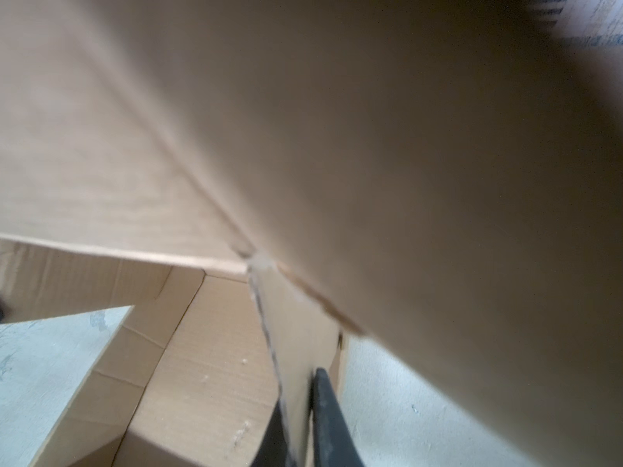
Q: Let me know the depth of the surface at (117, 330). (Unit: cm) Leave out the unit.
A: 19.0
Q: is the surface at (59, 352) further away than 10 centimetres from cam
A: Yes
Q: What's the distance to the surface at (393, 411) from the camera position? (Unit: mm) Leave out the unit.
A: 190
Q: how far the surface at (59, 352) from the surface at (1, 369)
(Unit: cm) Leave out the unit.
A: 5.9
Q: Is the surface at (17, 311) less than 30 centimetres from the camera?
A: Yes
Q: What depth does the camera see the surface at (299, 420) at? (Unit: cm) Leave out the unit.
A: 7.3
